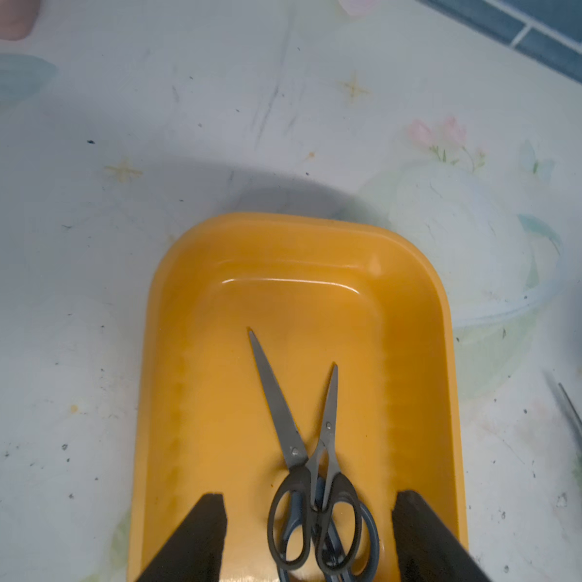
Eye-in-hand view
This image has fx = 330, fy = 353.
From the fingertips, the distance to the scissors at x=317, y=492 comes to thirteen centimetres.
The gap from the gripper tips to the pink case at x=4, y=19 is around thirty-one centimetres.
